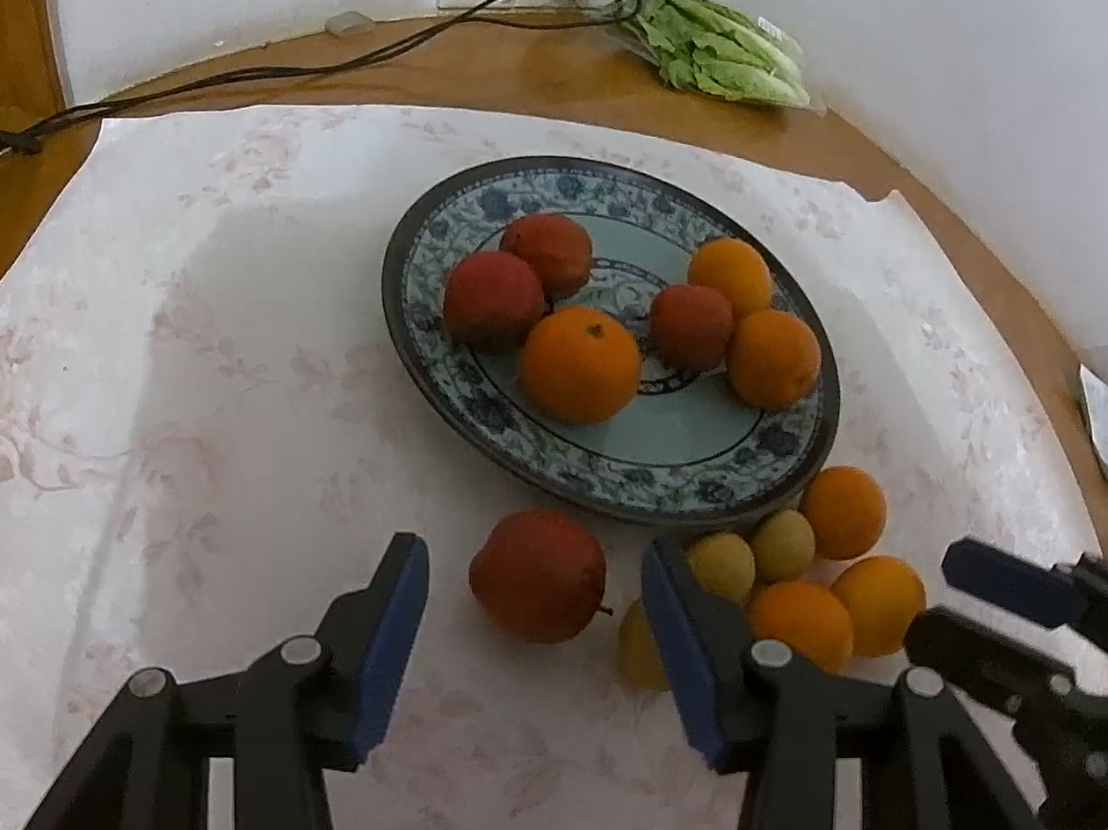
Input: Find the distance between the blue-and-white patterned plate near (615, 490) and the loose red apple near (538, 573).
(A) 8.9 cm (B) 4.3 cm
Output: B
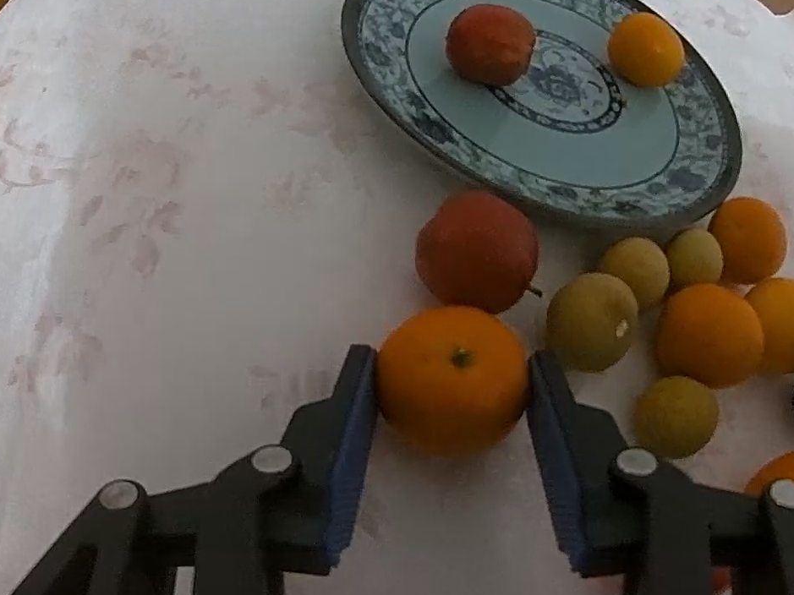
Input: Find the distance between the large orange near (453, 396) and the blue-patterned plate near (386, 75).
(A) 11.8 cm (B) 7.6 cm
Output: A
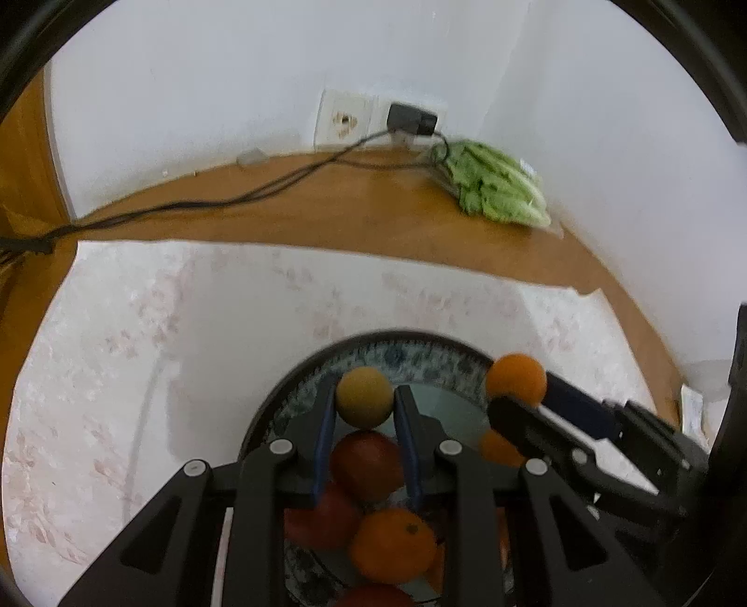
Input: Find the distance between the bowl near (420, 354) and the small yellow-green fruit near (364, 397).
(A) 6.4 cm (B) 12.8 cm
Output: A
